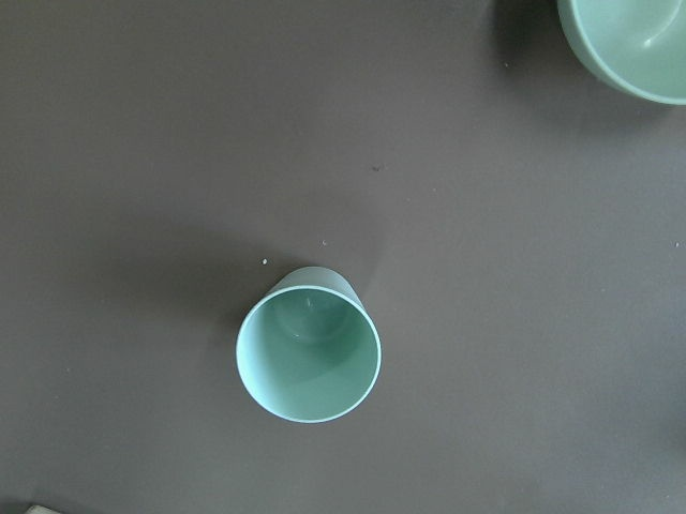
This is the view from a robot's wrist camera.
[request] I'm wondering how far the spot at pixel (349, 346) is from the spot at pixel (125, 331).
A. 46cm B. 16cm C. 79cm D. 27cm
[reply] B
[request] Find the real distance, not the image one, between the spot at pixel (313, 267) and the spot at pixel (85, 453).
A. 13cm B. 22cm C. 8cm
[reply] B
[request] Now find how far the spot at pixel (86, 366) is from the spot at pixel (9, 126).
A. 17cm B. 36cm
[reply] A
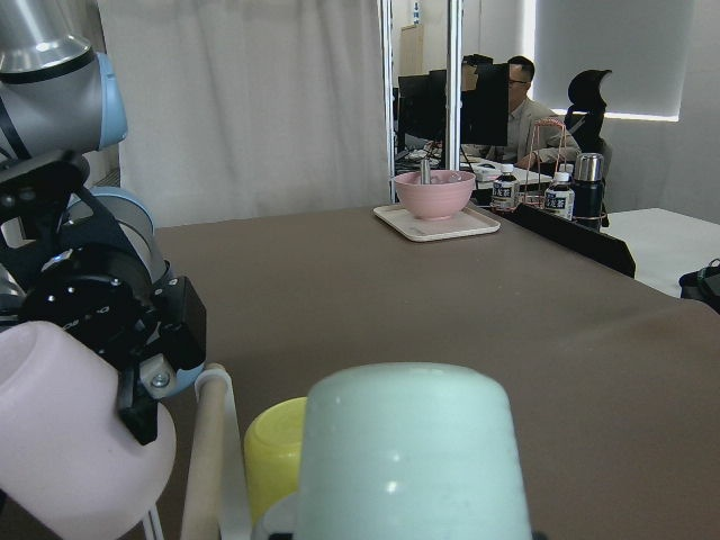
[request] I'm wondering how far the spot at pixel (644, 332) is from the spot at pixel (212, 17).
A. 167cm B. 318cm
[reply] A
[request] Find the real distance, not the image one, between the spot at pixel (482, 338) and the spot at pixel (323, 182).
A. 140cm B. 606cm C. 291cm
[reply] A
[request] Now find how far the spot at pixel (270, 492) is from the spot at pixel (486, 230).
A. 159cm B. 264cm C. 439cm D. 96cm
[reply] D
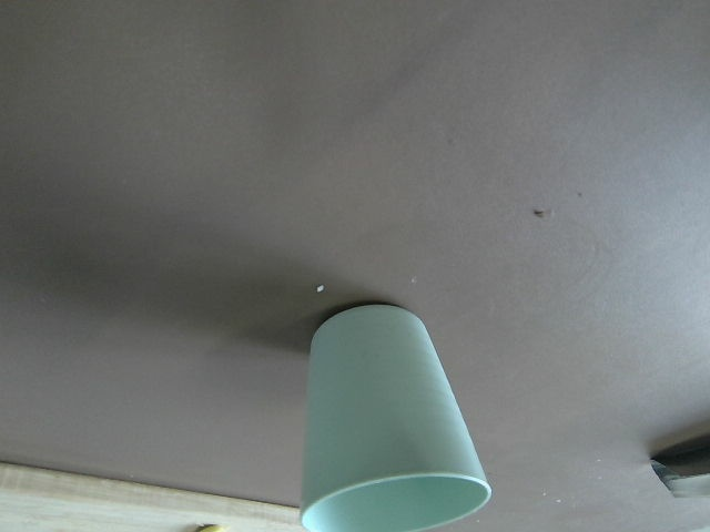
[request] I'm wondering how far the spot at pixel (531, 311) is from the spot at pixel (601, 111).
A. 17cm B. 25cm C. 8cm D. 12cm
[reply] D
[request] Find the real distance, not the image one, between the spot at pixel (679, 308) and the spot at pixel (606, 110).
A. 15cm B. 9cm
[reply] A
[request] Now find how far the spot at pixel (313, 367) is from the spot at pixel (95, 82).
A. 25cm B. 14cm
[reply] B
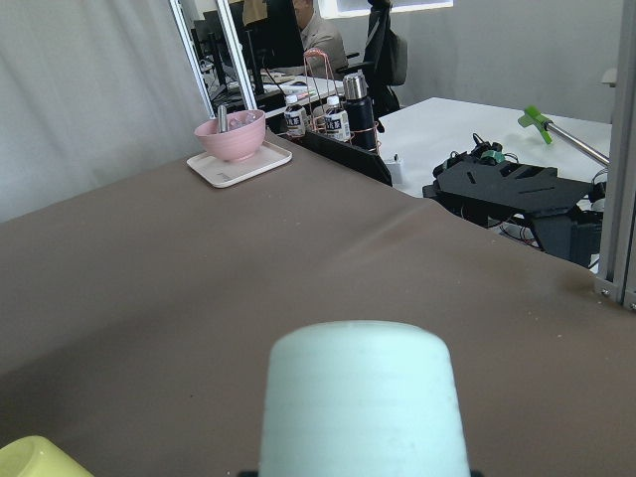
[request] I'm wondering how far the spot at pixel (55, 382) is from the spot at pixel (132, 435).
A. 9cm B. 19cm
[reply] B
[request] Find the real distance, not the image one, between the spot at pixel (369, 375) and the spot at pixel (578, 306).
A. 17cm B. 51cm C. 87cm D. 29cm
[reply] B
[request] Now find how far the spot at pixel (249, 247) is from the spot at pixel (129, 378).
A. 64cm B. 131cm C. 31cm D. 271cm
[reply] C
